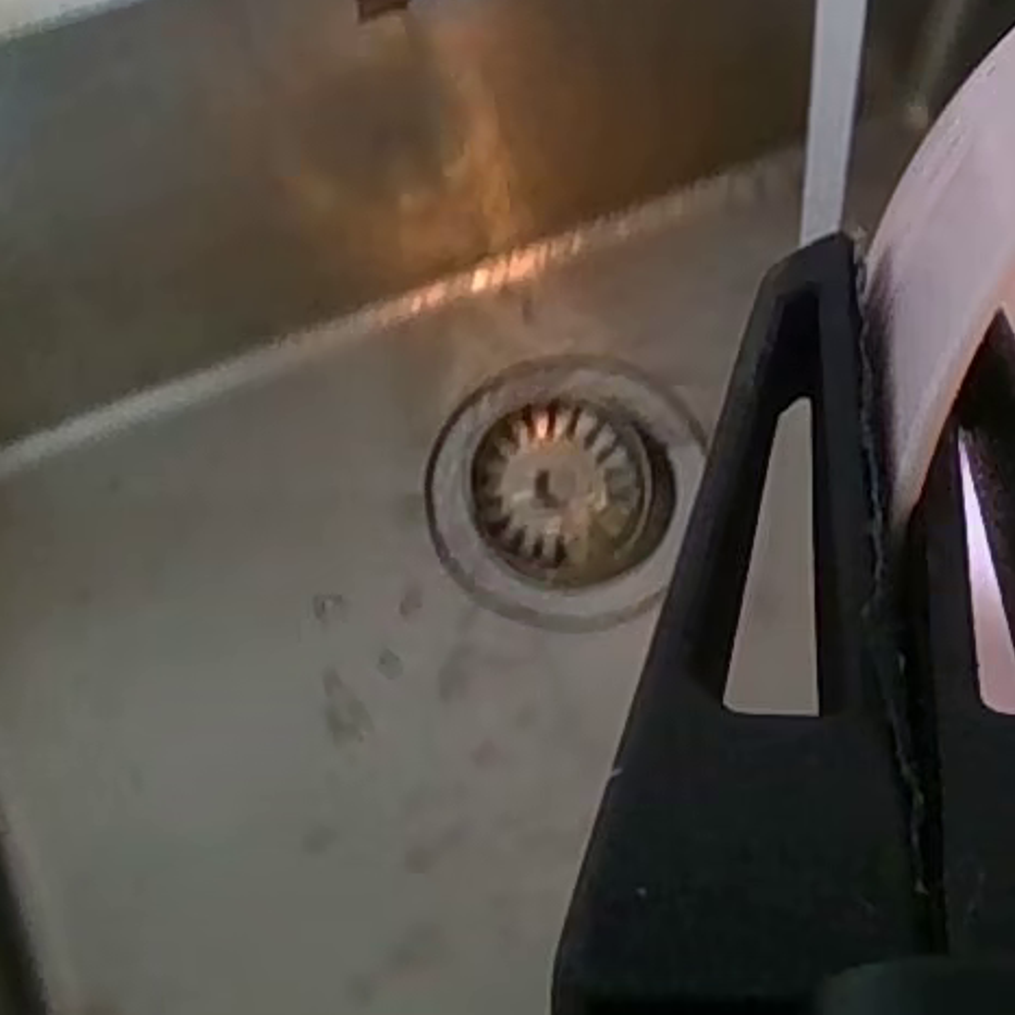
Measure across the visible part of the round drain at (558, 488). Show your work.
Physical span ≈ 11.3 cm
Edges: (517, 618), (598, 362)
Span in the image = √((598 - 517)² + (618 - 362)²) = 269 px
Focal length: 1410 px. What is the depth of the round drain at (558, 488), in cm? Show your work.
Depth = focal length × physical span / span in the image = 1410 × 11.3 / 269 = 59.2 cm
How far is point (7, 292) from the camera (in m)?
0.483
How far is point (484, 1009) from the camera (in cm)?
48.0
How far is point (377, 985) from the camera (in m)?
0.481
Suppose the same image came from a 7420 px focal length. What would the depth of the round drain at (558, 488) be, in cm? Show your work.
Depth = focal length × physical span / span in the image = 7420 × 11.3 / 269 = 311.7 cm
